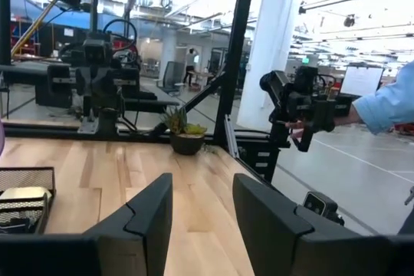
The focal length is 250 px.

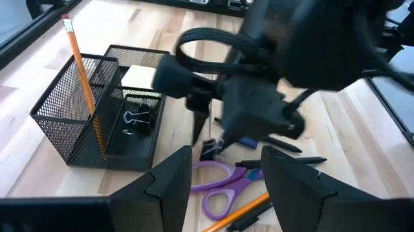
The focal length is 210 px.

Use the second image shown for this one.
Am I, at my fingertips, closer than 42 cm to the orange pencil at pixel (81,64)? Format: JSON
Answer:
{"value": true}
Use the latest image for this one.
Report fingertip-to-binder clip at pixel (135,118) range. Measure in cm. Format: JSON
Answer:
{"value_cm": 22.5}
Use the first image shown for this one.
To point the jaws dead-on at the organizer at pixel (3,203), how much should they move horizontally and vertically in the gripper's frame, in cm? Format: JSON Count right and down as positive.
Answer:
{"right_cm": -27.5, "down_cm": 15.6}
